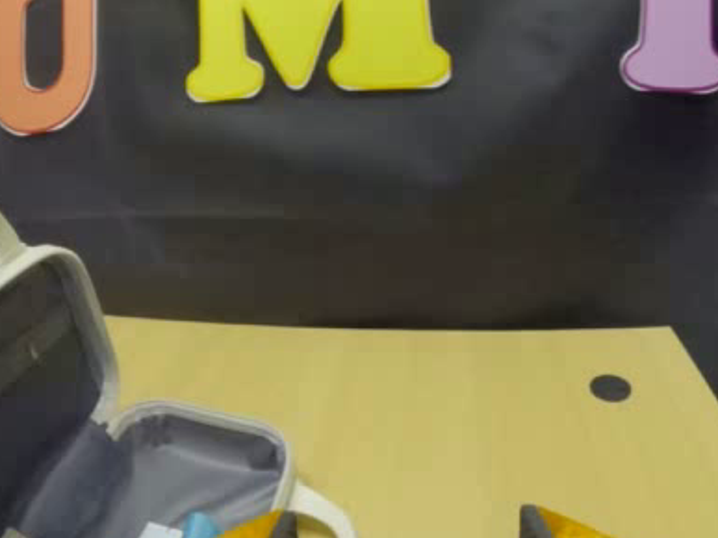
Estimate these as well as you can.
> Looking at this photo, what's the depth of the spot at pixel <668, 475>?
approx. 54.4 centimeters
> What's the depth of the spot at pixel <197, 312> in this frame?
approx. 95.2 centimeters
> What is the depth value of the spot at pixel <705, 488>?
approx. 51.3 centimeters
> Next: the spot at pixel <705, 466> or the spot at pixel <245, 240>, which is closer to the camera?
the spot at pixel <705, 466>
